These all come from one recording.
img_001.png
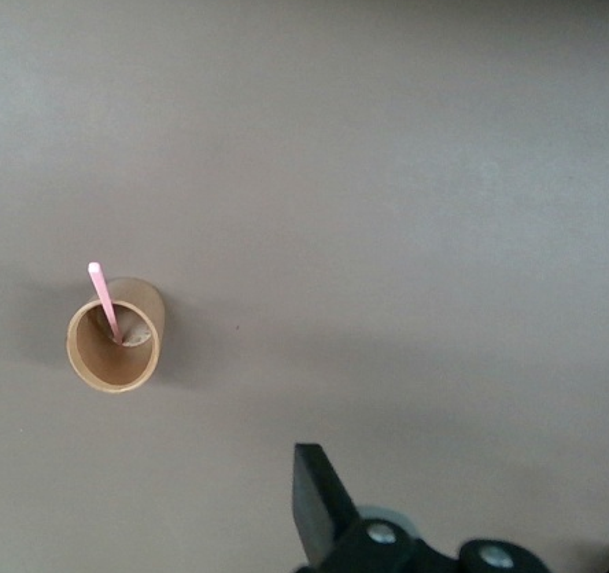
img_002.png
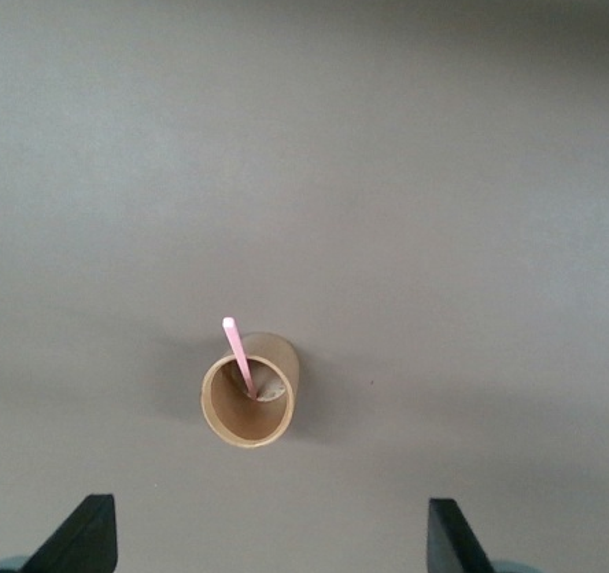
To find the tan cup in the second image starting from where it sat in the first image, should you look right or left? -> Right
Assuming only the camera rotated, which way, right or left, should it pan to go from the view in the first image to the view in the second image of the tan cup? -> Left
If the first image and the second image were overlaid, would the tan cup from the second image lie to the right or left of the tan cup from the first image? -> Right
